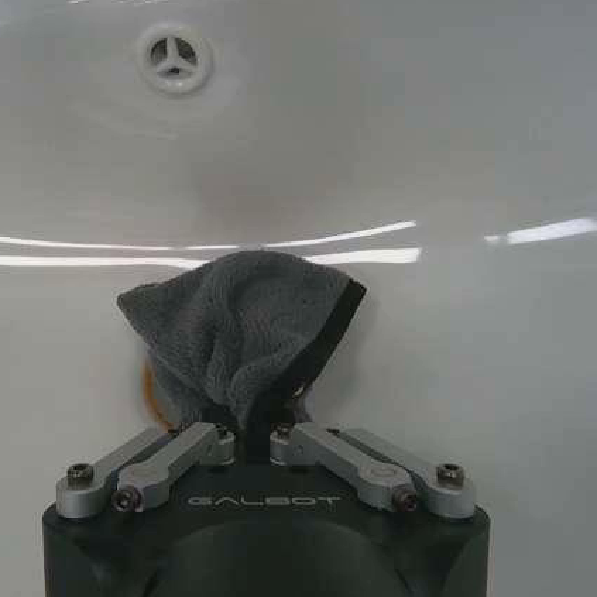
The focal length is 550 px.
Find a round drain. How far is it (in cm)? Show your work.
Location: (172, 54)
Edges: (137, 58), (210, 58)
Apparent size = 210 − 137 = 73 px
Physical size ≈ 2.7 cm
Depth = focal length × physical size ÷ apparent size = 550 × 2.7 ÷ 73 = 20.3 cm
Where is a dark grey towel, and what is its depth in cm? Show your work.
Location: (244, 328)
Edges: (156, 375), (347, 277)
Apparent size = √((347 − 156)² + (375 − 277)²) = 215 px
Physical size ≈ 8.0 cm
Depth = focal length × physical size ÷ apparent size = 550 × 8.0 ÷ 215 = 20.5 cm
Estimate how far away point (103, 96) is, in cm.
21.1
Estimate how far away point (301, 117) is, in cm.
20.6
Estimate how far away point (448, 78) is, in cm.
19.1
